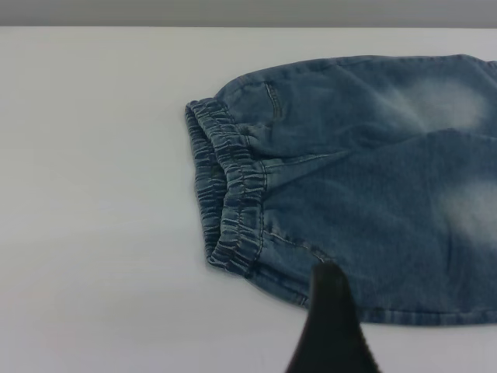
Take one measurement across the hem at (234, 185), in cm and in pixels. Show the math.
Real size ≈ 7.9 cm
Endpoints: (195, 191), (265, 182)
Size in pixels = √((265 - 195)² + (191 - 182)²) = 71 px
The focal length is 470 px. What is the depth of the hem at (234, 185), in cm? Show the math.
Depth = focal length × real size / size in pixels = 470 × 7.9 / 71 = 52.3 cm
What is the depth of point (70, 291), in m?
0.463
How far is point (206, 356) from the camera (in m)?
0.443
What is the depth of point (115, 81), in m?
0.644
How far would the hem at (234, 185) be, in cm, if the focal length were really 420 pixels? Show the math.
Depth = focal length × real size / size in pixels = 420 × 7.9 / 71 = 46.7 cm
